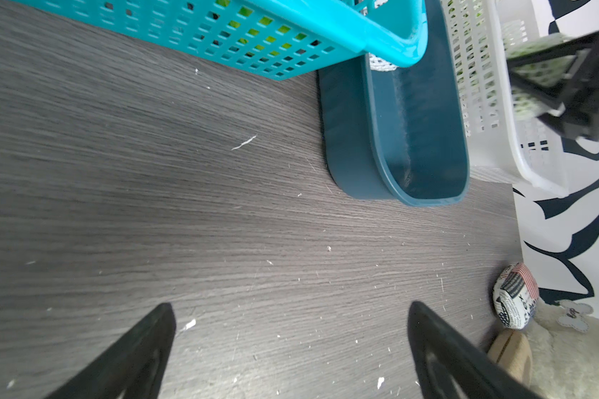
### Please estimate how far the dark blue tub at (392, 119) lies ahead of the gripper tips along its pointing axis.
~23.3 centimeters

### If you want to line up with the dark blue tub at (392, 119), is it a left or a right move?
right

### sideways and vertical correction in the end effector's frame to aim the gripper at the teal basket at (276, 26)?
left 0.5 centimeters, then up 9.9 centimeters

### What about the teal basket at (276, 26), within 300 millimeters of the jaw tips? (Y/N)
Y

